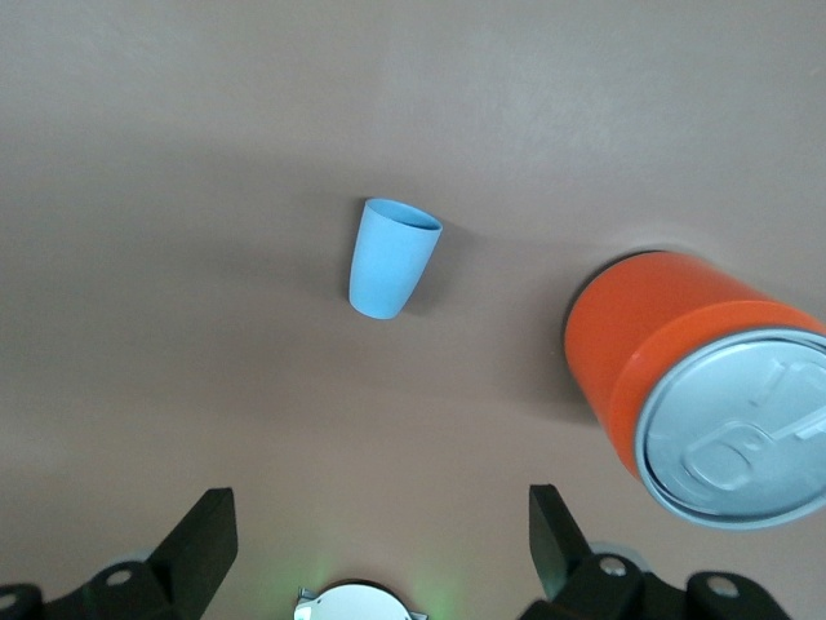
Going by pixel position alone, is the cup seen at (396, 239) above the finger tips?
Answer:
yes
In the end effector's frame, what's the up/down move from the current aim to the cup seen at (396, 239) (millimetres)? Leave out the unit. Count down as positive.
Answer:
-91
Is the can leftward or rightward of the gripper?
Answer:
right
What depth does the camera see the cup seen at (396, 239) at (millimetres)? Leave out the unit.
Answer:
454
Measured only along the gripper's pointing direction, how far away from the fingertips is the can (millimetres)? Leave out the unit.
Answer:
175
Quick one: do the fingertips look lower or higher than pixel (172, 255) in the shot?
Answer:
lower
